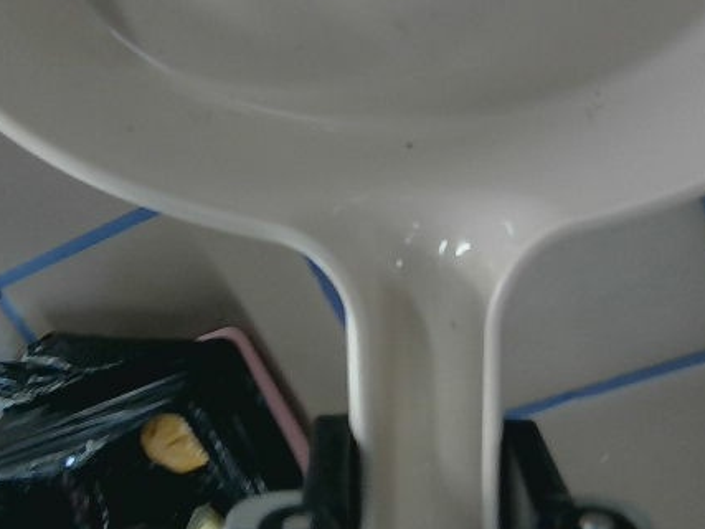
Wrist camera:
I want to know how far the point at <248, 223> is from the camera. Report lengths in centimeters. 15.6
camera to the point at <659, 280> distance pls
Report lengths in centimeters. 46.0
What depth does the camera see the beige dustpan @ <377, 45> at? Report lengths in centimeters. 19.3
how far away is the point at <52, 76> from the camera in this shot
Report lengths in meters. 0.167
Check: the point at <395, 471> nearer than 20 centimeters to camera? Yes.
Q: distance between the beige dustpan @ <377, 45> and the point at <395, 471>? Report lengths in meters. 0.106
